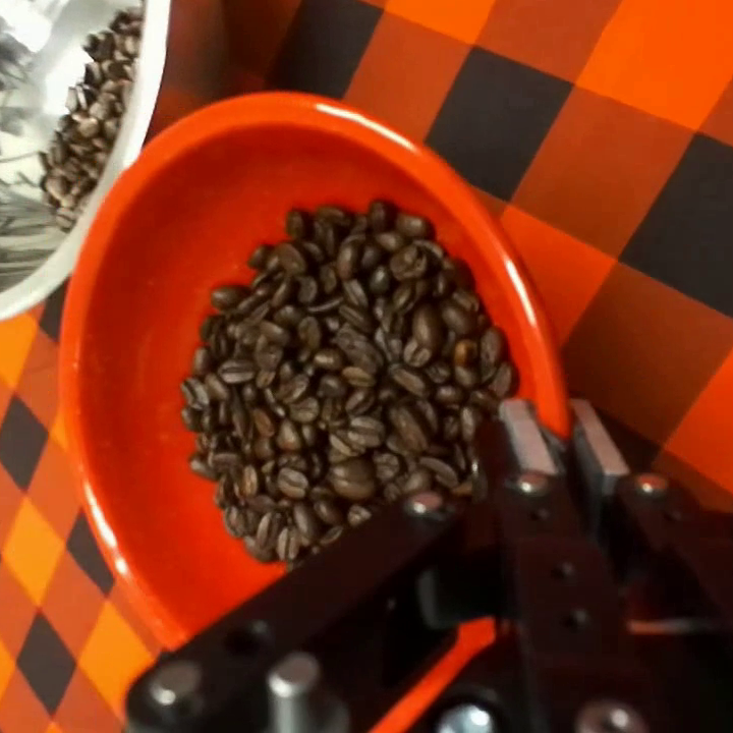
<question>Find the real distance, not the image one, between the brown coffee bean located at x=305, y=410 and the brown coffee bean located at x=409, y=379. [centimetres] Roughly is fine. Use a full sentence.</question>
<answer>The actual distance between the brown coffee bean located at x=305, y=410 and the brown coffee bean located at x=409, y=379 is close to 4 centimetres.</answer>
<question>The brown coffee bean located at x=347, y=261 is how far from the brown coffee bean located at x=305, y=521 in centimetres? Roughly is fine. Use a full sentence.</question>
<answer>The brown coffee bean located at x=305, y=521 and the brown coffee bean located at x=347, y=261 sit about 8 centimetres from each other.</answer>
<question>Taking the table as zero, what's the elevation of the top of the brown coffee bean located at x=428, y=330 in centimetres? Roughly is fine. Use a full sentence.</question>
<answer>The top of the brown coffee bean located at x=428, y=330 is 5 centimetres above the table.</answer>
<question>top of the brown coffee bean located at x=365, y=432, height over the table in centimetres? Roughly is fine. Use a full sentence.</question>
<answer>Measured up from the table, the highest point of the brown coffee bean located at x=365, y=432 is at 5 centimetres.</answer>
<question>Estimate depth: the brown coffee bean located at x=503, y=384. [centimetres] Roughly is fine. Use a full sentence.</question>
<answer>Relative to the camera, the brown coffee bean located at x=503, y=384 sits at a depth of 20 centimetres.</answer>
